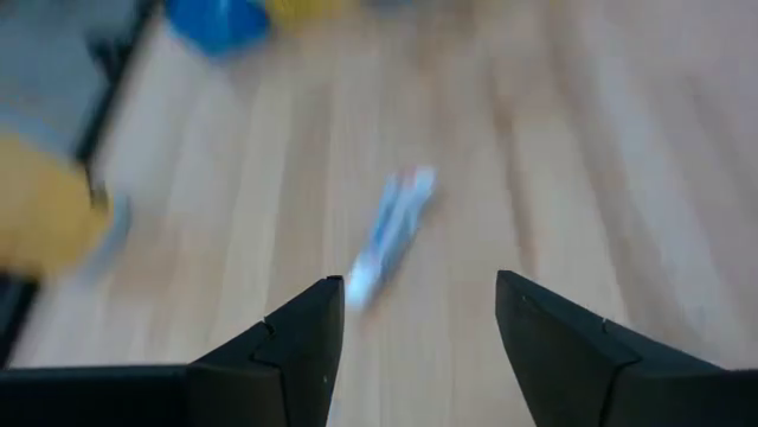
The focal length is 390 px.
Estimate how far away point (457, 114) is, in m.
0.303
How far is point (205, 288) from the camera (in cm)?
32.2
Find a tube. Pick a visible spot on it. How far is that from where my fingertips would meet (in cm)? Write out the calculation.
Where the fingertips would meet: pixel (417, 284), depth ≈ 11.0 cm
Tube: pixel (391, 233), depth ≈ 27.0 cm
Forward = object depth − fingertip depth = 27.0 − 11.0 = 16.0 cm
Right of the fingertips ≈ -0.4 cm
Down from the fingertips ≈ -0.8 cm
Distance = √(forward² + right² + down²) = √(16.0² + (-0.4)² + (-0.8)²) = 16.0 cm
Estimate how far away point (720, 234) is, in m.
0.201
